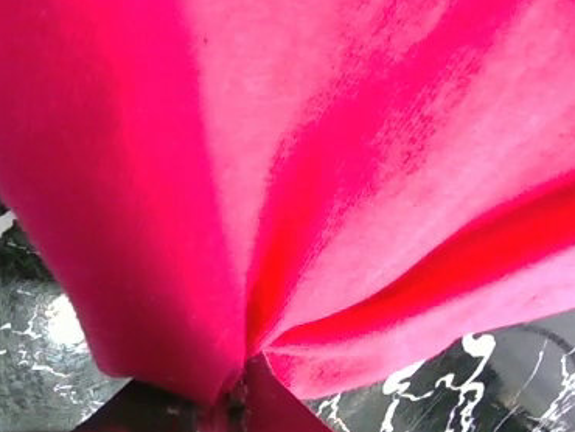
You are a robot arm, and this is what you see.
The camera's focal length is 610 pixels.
Q: Work out whether the surface at (432, 392) or the surface at (84, 112) is the more distant one. Tell me briefly.
A: The surface at (432, 392) is more distant.
Q: How far off is the surface at (247, 111) from whoever took this picture? (in m) Tell me briefly.
A: 0.111 metres, roughly.
Q: Could you work out the distance between the surface at (341, 131) and the surface at (420, 132)? (in m) Tell me briefly.
A: About 0.019 metres, straight-line.
Q: Next: the surface at (454, 8) or the surface at (442, 275), which is closer to the camera? Tell me briefly.
A: That's the surface at (454, 8).
Q: Let me know the depth of the surface at (341, 131). (in m) Tell me briefly.
A: 0.122 metres.
Q: distance camera the surface at (420, 132)
(in m) Tell me briefly.
A: It's 0.131 metres away.
